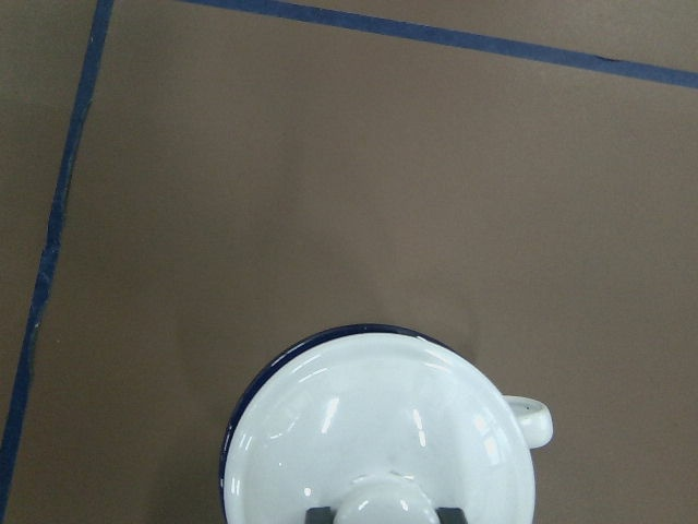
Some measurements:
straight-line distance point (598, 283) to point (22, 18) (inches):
14.8
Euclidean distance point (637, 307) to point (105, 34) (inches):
13.8
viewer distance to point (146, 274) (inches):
11.5
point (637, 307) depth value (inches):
11.5
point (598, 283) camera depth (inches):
11.5
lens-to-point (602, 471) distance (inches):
11.3
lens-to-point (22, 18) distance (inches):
11.9
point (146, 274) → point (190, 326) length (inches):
1.6
